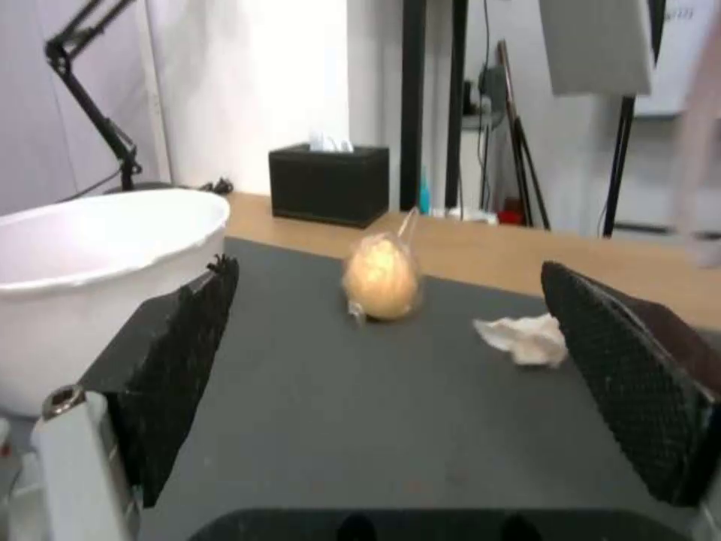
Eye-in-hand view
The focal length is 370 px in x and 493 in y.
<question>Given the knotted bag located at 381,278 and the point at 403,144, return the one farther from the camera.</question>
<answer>the point at 403,144</answer>
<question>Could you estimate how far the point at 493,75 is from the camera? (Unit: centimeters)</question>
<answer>235.7cm</answer>
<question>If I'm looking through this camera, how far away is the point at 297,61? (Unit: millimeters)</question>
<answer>764mm</answer>
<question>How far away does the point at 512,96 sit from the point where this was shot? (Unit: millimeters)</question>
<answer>2471mm</answer>
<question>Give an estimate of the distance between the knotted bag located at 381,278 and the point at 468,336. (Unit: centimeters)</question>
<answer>9.7cm</answer>
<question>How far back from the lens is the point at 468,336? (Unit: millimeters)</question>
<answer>364mm</answer>
